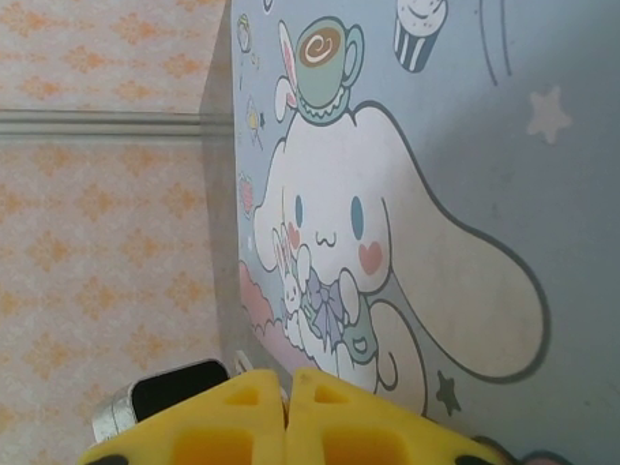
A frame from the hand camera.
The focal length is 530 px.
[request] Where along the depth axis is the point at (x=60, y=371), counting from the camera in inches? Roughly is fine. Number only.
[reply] 27
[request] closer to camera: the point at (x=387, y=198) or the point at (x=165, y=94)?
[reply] point at (x=387, y=198)
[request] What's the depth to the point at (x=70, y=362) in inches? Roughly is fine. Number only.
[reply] 28
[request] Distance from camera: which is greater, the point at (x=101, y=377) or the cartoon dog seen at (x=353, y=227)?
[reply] point at (x=101, y=377)
